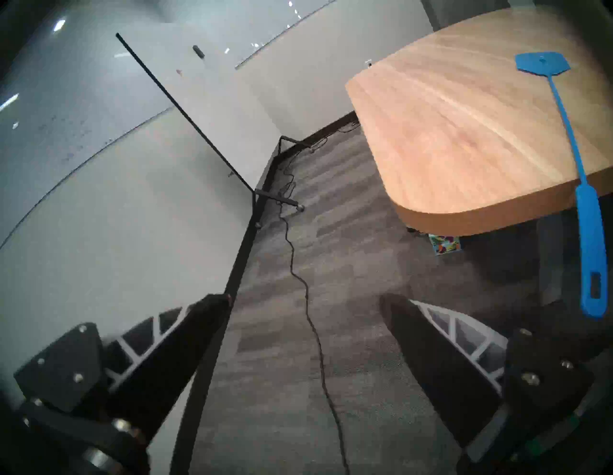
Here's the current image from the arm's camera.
Which is closest to the camera between point <164, 151> and point <371, 342>? -> Point <371, 342>.
From where the camera is, is point <400, 367> the more distant one compared to point <257, 114>? -> No.
Which is nearer to the camera, would you say: point <338, 134> or point <464, 42>? -> Point <464, 42>.
Give the depth of point <183, 438> relative to the camera. -> 95.9 cm.
